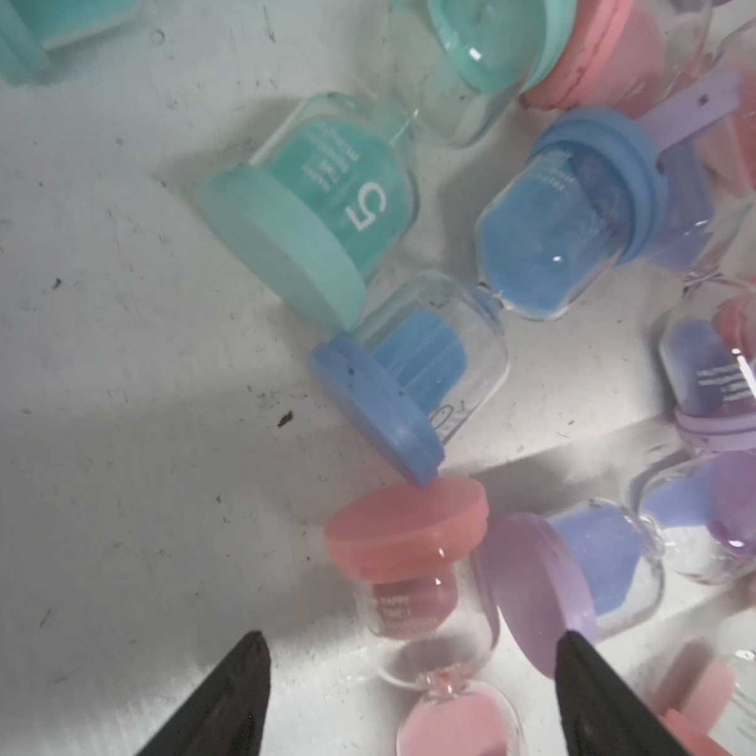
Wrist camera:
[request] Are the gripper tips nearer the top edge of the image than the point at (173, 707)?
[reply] Yes
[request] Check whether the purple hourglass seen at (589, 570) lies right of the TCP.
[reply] Yes
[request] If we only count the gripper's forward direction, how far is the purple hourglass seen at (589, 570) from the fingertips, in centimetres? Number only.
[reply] 2.0
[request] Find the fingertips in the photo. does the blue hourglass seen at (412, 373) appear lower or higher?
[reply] Higher
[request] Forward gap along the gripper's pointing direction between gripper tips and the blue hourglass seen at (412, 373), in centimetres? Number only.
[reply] 3.3
